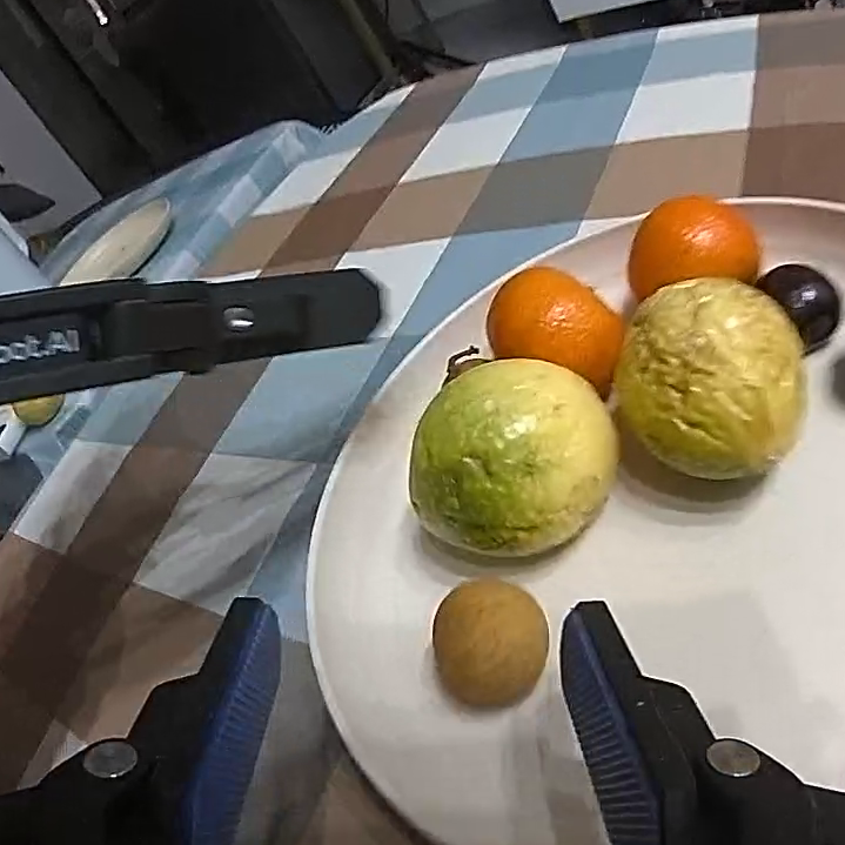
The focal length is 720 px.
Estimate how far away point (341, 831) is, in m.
0.161
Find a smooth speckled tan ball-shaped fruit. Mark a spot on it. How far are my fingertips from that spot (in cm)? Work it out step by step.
Where the fingertips would meet: at (424, 643), depth ≈ 12.9 cm
Smooth speckled tan ball-shaped fruit: at (487, 631), depth ≈ 15.2 cm
Ahead = object depth − fingertip depth = 15.2 − 12.9 = 2.3 cm
Right of the fingertips ≈ 1.4 cm
Down from the fingertips ≈ 0.4 cm
Total distance = √(ahead² + right² + down²) = √(2.3² + 1.4² + 0.4²) = 2.7 cm
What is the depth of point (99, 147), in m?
2.495
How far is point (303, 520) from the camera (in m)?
0.243
